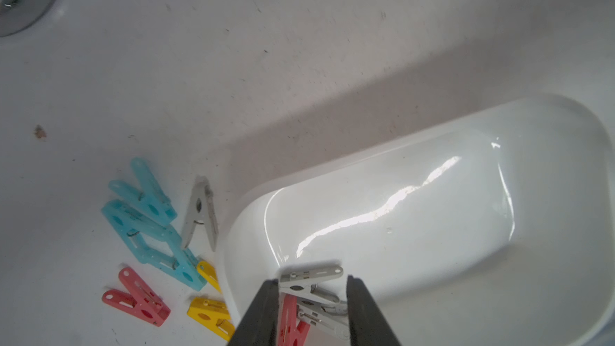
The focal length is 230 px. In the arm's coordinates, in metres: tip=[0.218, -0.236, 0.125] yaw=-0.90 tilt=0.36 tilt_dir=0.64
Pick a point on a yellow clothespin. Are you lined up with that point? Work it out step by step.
Yellow clothespin: pixel (209, 311)
Going straight down, the gripper lands at: (292, 194)
Error right in the image ≈ -0.077 m
Error up in the image ≈ -0.101 m
Image right, in the arm's axes = (cos(yaw), sin(yaw)) = (cos(-0.90), sin(-0.90)) = (0.622, -0.783)
Image up, in the arm's axes = (-sin(yaw), cos(yaw)) = (0.783, 0.622)
Move = error right · image right + error up · image up = -0.077 · (0.622, -0.783) + (-0.101) · (0.783, 0.622) = (-0.127, -0.003) m
New position = tip + move = (0.218, -0.236) + (-0.127, -0.003) = (0.091, -0.239) m
Length of the move = √((-0.127)² + (-0.003)²) = 0.127 m
Lined up (within 0.02 m)? 0.127 ≥ 0.02, so no
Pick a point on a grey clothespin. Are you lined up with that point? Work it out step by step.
Grey clothespin: pixel (200, 214)
Going straight down, the gripper lands at: (292, 194)
Error right in the image ≈ -0.081 m
Error up in the image ≈ -0.016 m
Image right, in the arm's axes = (cos(yaw), sin(yaw)) = (cos(-0.90), sin(-0.90)) = (0.622, -0.783)
Image up, in the arm's axes = (-sin(yaw), cos(yaw)) = (0.783, 0.622)
Move = error right · image right + error up · image up = -0.081 · (0.622, -0.783) + (-0.016) · (0.783, 0.622) = (-0.063, 0.053) m
New position = tip + move = (0.218, -0.236) + (-0.063, 0.053) = (0.155, -0.183) m
Length of the move = √((-0.063)² + 0.053²) = 0.082 m
Lined up (within 0.02 m)? 0.082 ≥ 0.02, so no
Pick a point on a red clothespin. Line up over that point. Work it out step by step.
Red clothespin: pixel (142, 304)
Going straight down, the gripper lands at: (292, 194)
Error right in the image ≈ -0.138 m
Error up in the image ≈ -0.096 m
Image right, in the arm's axes = (cos(yaw), sin(yaw)) = (cos(-0.90), sin(-0.90)) = (0.622, -0.783)
Image up, in the arm's axes = (-sin(yaw), cos(yaw)) = (0.783, 0.622)
Move = error right · image right + error up · image up = -0.138 · (0.622, -0.783) + (-0.096) · (0.783, 0.622) = (-0.161, 0.048) m
New position = tip + move = (0.218, -0.236) + (-0.161, 0.048) = (0.057, -0.188) m
Length of the move = √((-0.161)² + 0.048²) = 0.168 m
Lined up to begin with (within 0.02 m)? 0.168 ≥ 0.02, so no
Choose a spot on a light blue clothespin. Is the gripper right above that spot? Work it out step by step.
Light blue clothespin: pixel (130, 224)
Going straight down, the gripper lands at: (292, 194)
Error right in the image ≈ -0.139 m
Error up in the image ≈ -0.022 m
Image right, in the arm's axes = (cos(yaw), sin(yaw)) = (cos(-0.90), sin(-0.90)) = (0.622, -0.783)
Image up, in the arm's axes = (-sin(yaw), cos(yaw)) = (0.783, 0.622)
Move = error right · image right + error up · image up = -0.139 · (0.622, -0.783) + (-0.022) · (0.783, 0.622) = (-0.104, 0.095) m
New position = tip + move = (0.218, -0.236) + (-0.104, 0.095) = (0.114, -0.141) m
Length of the move = √((-0.104)² + 0.095²) = 0.141 m
Lined up (within 0.02 m)? 0.141 ≥ 0.02, so no
